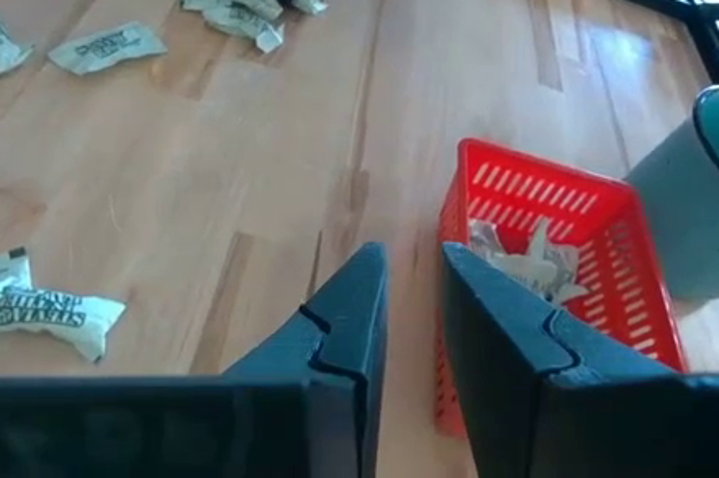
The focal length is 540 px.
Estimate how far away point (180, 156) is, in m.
0.29
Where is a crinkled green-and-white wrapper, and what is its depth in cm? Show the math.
Location: (123, 43)
Edges: (54, 62), (155, 35)
Size in the image = √((155 − 54)² + (62 − 35)²) = 105 px
Real size ≈ 6.0 cm
Depth = focal length × real size / size in the image = 540 × 6.0 / 105 = 30.9 cm
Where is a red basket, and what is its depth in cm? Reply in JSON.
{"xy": [513, 189], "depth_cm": 30.6}
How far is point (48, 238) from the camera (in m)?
0.24
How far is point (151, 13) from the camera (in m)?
0.35
